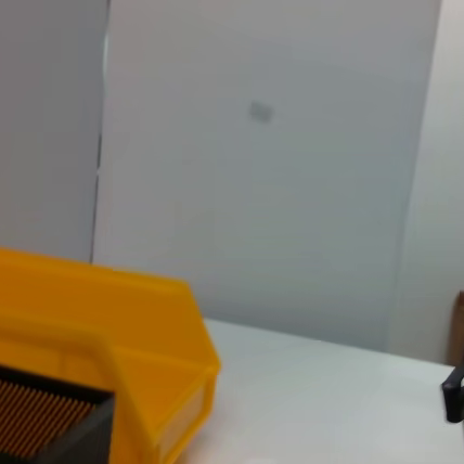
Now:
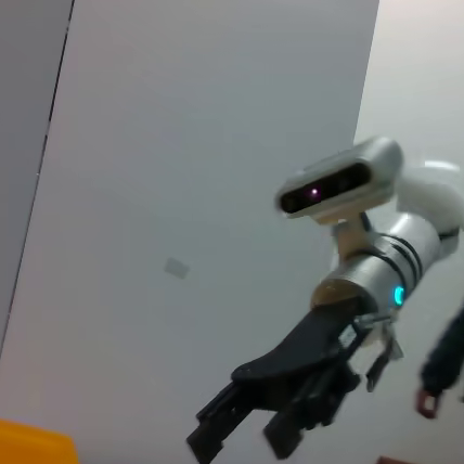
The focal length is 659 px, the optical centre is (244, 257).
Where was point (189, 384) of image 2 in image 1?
[281, 228]
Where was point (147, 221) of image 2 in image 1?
[226, 61]
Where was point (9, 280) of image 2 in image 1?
[93, 134]
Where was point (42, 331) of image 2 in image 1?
[132, 184]
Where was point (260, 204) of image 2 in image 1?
[347, 31]
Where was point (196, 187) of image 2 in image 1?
[275, 17]
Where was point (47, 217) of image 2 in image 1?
[122, 65]
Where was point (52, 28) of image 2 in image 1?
out of view
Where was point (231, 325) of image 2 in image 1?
[321, 167]
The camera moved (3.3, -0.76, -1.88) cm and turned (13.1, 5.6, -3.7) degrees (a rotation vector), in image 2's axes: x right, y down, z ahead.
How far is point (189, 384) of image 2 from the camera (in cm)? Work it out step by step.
In image 1: (281, 228)
Lens distortion: small
With the camera's turn undone = (281, 228) rotated by (-13.1, -5.6, 3.7) degrees = (213, 380)
Parallax in x = 213 - 189 = 24 px
Pixels from centre = 213 - 244 = -31 px
Depth = (focal length · move right - pixels from centre · move ahead) / parallax = (659 · 3.3 - (-31) · (-1.88)) / 24 = (2174.7 - 58.28) / 24 = 2116.42 / 24 = 88.2 cm
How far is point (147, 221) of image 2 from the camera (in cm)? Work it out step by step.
In image 1: (226, 61)
Lens distortion: small
With the camera's turn undone = (226, 61) rotated by (-13.1, -5.6, 3.7) degrees = (170, 214)
Parallax in x = 170 - 147 = 23 px
Pixels from centre = 170 - 244 = -74 px
Depth = (focal length · move right - pixels from centre · move ahead) / parallax = (659 · 3.3 - (-74) · (-1.88)) / 23 = (2174.7 - 139.12) / 23 = 2035.58 / 23 = 88.5 cm
